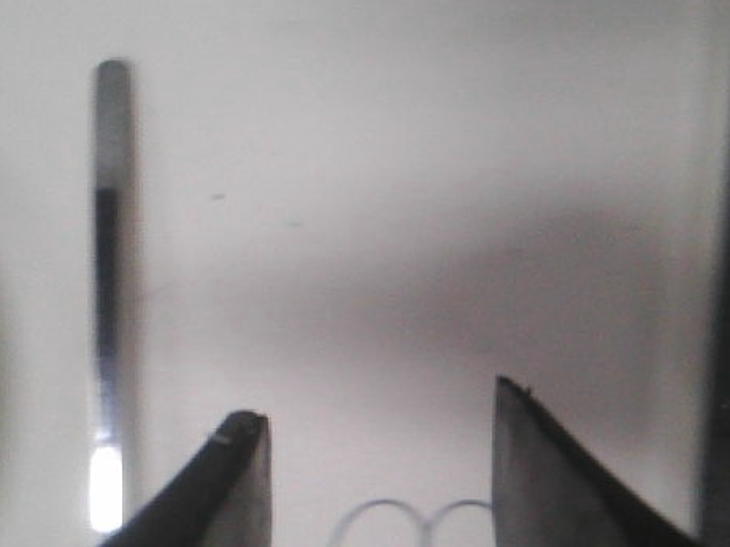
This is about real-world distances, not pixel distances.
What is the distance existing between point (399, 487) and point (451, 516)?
1.5cm

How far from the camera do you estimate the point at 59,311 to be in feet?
0.674

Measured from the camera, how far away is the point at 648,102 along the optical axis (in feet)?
0.613

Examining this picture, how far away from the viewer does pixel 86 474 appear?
0.208 m

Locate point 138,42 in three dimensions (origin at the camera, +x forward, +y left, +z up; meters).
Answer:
(0.199, 0.057, 0.059)

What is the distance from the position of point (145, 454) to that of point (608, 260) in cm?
12.8

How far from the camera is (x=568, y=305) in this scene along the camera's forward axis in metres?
0.192

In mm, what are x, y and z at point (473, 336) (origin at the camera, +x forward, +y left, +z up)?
(195, -27, -16)

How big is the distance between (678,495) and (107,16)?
7.29 inches

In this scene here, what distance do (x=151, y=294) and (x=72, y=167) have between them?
3.9 centimetres

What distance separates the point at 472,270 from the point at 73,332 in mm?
104

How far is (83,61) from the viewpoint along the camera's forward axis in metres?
0.200

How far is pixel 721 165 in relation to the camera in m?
0.186

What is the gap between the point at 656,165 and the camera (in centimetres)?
18.8

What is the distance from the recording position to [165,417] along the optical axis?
0.672ft

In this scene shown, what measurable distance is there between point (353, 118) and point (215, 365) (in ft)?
0.238

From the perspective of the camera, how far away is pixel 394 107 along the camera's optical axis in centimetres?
19.4

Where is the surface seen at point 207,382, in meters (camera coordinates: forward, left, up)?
(0.203, 0.041, -0.028)
